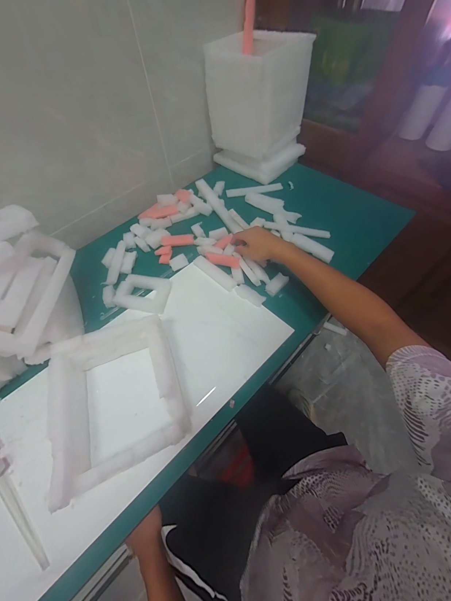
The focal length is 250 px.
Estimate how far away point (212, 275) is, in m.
0.593
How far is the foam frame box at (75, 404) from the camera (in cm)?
41.6
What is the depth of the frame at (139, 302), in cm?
57.3
